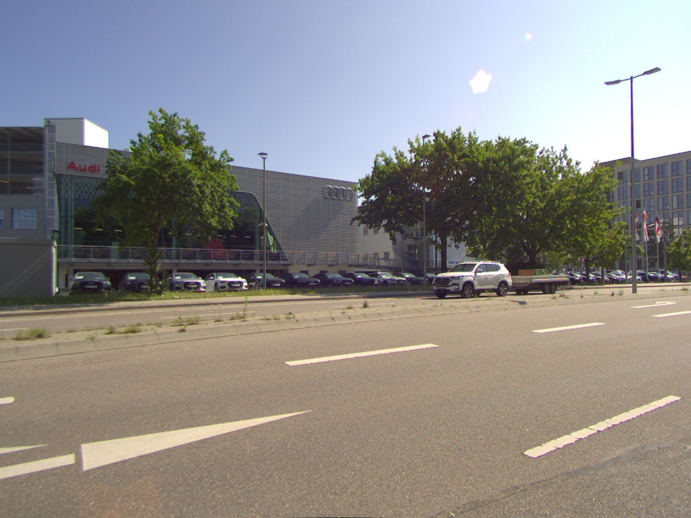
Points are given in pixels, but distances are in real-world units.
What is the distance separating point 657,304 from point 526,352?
11121 mm

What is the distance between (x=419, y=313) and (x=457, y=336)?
3.30m

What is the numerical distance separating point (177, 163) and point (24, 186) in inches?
2935

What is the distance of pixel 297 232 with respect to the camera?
45.9 meters

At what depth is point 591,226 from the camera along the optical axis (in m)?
35.8

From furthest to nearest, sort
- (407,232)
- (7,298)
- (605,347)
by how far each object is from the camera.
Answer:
(407,232) → (7,298) → (605,347)

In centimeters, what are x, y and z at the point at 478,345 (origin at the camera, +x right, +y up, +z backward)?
(234, -147, -750)

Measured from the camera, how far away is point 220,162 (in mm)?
21241

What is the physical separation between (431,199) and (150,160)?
1656cm

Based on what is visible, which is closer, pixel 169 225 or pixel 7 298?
pixel 7 298

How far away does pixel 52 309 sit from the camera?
15.1m

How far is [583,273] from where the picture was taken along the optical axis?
1755 inches

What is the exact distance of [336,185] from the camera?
48580mm

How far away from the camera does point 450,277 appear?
2147cm

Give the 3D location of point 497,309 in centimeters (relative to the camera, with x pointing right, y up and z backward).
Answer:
(464, -147, -1300)

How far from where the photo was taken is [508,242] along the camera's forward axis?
42349 millimetres

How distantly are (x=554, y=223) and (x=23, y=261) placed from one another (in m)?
35.7

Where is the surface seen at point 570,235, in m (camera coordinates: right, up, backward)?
(19.47, 1.93, -37.06)

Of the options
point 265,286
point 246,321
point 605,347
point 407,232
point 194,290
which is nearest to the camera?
point 605,347

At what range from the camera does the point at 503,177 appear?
2756 cm

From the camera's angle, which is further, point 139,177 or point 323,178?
point 323,178

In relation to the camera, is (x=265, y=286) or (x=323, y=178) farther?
(x=323, y=178)

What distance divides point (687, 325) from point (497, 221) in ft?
84.3
